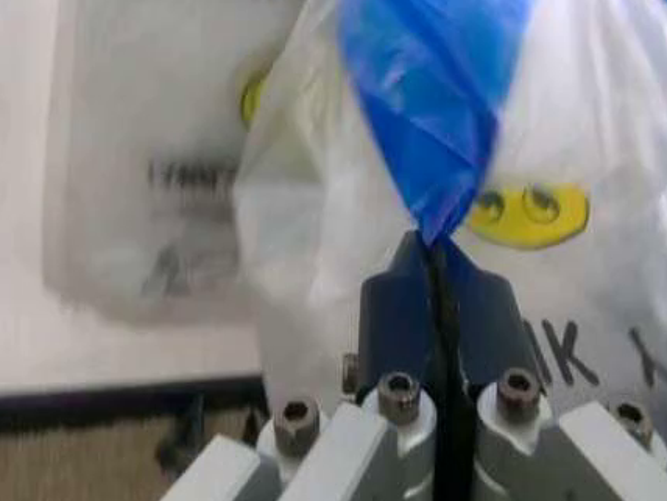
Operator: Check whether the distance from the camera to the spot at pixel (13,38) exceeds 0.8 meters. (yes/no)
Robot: no
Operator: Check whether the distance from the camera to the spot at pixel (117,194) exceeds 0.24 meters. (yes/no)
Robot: yes
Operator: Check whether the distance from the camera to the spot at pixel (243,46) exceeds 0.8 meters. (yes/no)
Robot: no
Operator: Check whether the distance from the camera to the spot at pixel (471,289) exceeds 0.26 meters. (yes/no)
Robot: no
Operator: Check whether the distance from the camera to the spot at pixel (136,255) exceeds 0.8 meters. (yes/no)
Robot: no
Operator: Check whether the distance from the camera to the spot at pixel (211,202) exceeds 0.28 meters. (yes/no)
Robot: yes
